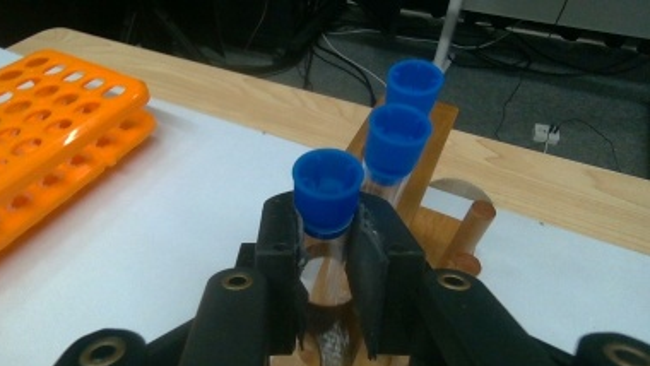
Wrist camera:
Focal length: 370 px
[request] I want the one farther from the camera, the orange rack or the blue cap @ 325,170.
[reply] My answer is the orange rack.
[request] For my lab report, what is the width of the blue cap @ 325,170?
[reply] Roughly 12 millimetres.
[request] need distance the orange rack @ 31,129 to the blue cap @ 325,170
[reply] The distance is about 235 millimetres.
